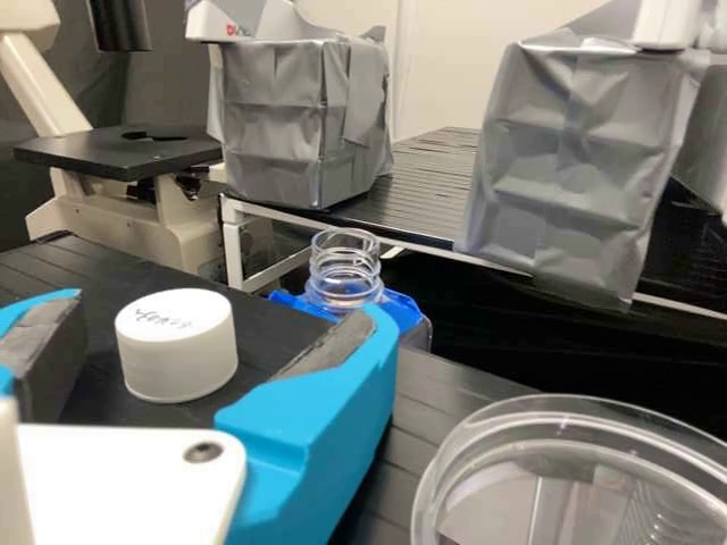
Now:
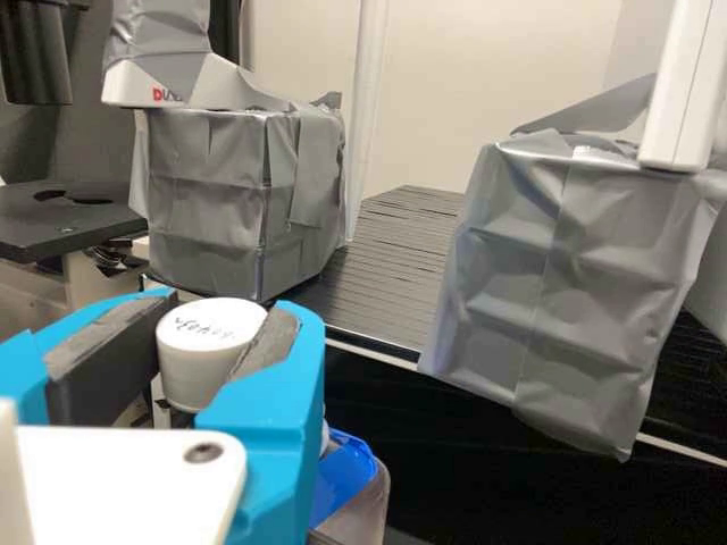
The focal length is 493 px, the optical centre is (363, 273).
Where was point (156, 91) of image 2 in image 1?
[229, 27]
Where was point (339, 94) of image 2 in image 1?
[383, 28]
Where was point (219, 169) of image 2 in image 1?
[284, 92]
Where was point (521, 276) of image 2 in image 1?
[539, 156]
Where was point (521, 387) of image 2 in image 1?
[539, 254]
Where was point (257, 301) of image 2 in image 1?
[317, 208]
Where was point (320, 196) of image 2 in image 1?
[369, 119]
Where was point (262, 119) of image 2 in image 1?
[320, 44]
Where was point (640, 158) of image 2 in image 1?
[634, 41]
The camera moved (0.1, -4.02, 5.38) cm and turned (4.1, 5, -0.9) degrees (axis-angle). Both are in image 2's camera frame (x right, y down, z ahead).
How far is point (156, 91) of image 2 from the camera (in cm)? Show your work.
In image 1: (229, 27)
Lens distortion: small
Corrected for the turn = (229, 27) rotated by (-4.1, -5, 0.9) degrees = (190, 61)
Parallax in x = 190 − 156 = 34 px
Pixels from centre = 190 − 363 = -173 px
Depth = (focal length × move right − pixels from centre × move ahead) / parallax = (493 × 0.1 − (-173) × 5.38) / 34 = (49.3 − (-930.74)) / 34 = 980.04 / 34 = 28.8 cm
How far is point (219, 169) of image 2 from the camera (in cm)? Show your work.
In image 1: (284, 92)
Lens distortion: small
Corrected for the turn = (284, 92) rotated by (-4.1, -5, 0.9) degrees = (244, 127)
Parallax in y = 127 − 169 = -42 px
Pixels from centre = 127 − 273 = -146 px
Depth = (focal length × move down − pixels from centre × move ahead) / parallax = (493 × (-4.02) − (-146) × 5.38) / (-42) = (-1981.86 − (-785.48)) / (-42) = -1196.38 / (-42) = 28.5 cm
